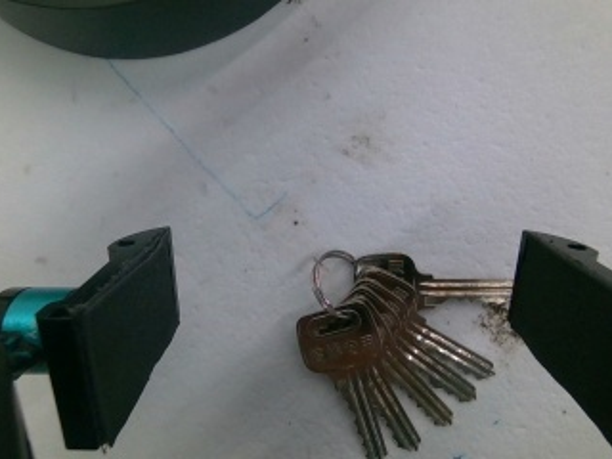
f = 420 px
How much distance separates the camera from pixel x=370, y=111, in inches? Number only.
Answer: 5.3
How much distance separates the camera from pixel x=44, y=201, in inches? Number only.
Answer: 5.3
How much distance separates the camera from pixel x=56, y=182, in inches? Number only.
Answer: 5.3
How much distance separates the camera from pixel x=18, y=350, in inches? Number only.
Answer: 2.6
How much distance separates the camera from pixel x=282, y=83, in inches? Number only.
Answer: 5.4
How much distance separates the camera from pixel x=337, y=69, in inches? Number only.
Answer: 5.4
